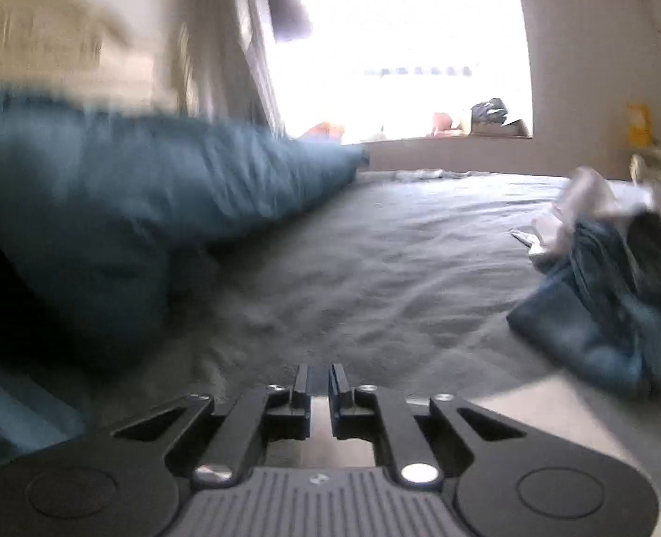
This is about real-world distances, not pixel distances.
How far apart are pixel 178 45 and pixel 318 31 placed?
3.278 ft

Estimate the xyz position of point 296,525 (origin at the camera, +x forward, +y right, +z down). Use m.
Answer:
(0.046, -0.005, 0.042)

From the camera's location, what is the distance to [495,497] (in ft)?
0.16

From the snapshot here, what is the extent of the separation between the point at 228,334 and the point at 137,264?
121mm

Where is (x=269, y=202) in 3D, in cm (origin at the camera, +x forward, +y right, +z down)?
(52.7, -9.3, -10.3)

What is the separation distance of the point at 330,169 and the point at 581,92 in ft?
5.82

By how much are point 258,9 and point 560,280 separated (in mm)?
1961

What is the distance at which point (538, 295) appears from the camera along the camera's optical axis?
316 millimetres

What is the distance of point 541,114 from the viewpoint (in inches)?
62.04

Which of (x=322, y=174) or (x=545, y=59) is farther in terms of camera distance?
(x=545, y=59)

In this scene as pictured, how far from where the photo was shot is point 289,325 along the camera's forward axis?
1.188ft

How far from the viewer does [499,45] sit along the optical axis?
1.77 m

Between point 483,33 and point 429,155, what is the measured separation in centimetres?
125.4

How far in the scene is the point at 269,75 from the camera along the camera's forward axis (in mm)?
1638

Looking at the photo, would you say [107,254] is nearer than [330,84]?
Yes

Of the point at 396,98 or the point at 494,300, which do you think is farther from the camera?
the point at 396,98

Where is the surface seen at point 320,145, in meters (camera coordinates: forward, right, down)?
(0.860, -0.023, -0.317)

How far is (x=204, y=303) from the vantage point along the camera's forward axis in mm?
420

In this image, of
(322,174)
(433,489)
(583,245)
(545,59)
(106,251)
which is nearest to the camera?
(433,489)

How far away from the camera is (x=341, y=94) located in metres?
2.06

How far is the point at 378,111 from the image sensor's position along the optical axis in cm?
224.2

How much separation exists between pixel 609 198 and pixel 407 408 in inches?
14.96

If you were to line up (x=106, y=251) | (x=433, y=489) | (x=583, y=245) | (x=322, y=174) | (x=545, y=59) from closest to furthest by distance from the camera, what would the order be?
(x=433, y=489), (x=106, y=251), (x=583, y=245), (x=322, y=174), (x=545, y=59)
